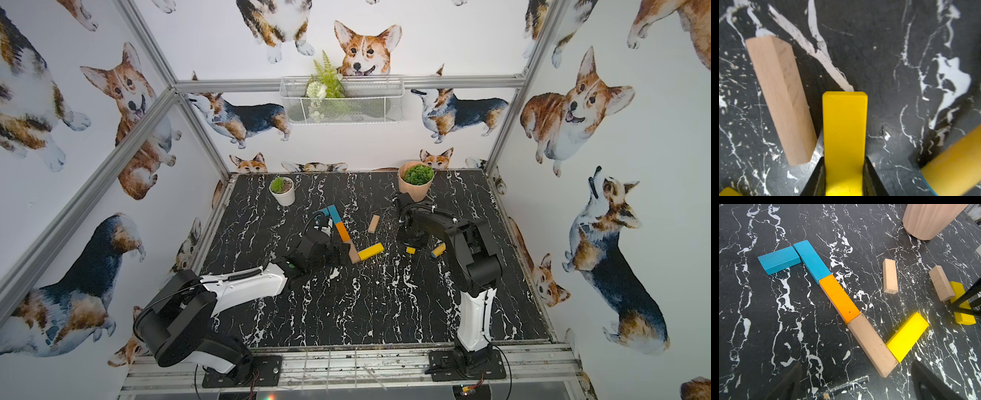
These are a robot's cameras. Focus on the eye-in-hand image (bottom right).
The width of the teal head plank at pixel x=779, y=259 is 3.3 centimetres.
The distance of the yellow body plank at pixel x=906, y=337 from the teal head plank at pixel x=779, y=259 is about 25.0 centimetres.
From where the picture was taken, the teal head plank at pixel x=779, y=259 is about 19.9 centimetres away.
